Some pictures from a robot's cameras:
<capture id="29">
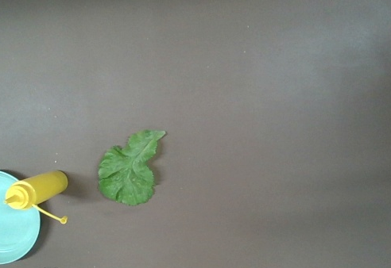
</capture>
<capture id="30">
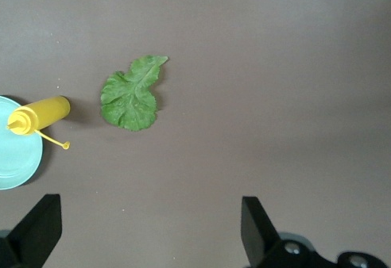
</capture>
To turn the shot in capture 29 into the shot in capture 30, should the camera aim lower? yes
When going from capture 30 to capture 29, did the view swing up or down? up
